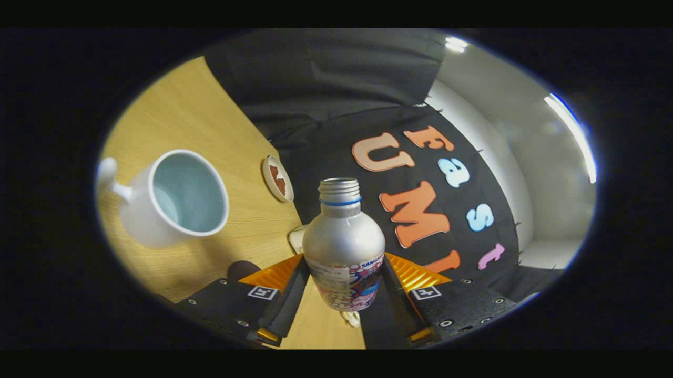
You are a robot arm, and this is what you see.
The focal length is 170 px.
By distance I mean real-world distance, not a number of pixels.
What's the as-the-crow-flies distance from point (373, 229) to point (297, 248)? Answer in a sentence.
That's roughly 39.4 cm.
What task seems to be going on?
Gripping and moving a bottle, perhaps to pour
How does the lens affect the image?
It looks like a fisheye view, with curved distortion and dark edges around an oval picture.
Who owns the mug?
Can't tell from the photo
